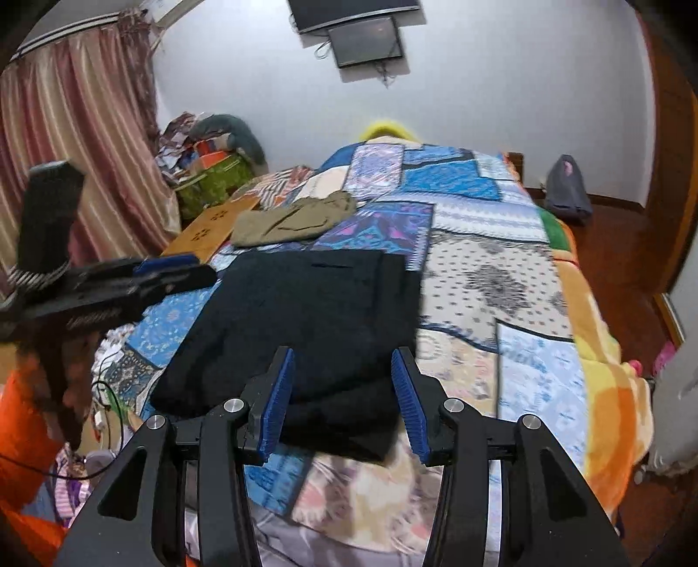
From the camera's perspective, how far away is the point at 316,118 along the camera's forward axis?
1.52 meters

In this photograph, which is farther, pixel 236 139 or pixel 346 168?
pixel 236 139

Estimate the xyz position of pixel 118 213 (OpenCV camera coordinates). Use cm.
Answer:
(-147.4, -50.7, 126.8)

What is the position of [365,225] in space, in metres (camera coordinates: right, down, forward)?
(0.044, -0.121, 0.497)

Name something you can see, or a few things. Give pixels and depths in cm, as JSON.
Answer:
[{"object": "patchwork quilt", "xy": [479, 271], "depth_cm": 35.9}]

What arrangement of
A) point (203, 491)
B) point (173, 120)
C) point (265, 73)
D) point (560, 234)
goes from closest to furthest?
point (203, 491), point (560, 234), point (265, 73), point (173, 120)

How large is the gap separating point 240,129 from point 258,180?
2.174 ft

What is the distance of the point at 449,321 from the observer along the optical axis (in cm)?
26.8

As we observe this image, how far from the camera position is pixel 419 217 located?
1.579 ft

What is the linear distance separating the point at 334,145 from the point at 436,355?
5.749 ft

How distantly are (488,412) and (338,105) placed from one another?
178.8 centimetres

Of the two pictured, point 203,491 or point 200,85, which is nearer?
point 203,491

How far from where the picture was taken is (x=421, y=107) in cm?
131.5

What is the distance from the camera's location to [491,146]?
1343mm

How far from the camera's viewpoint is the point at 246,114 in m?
1.57

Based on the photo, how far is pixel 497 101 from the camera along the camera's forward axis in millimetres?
1116

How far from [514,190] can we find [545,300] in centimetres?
32.1

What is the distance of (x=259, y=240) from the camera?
2.032 ft
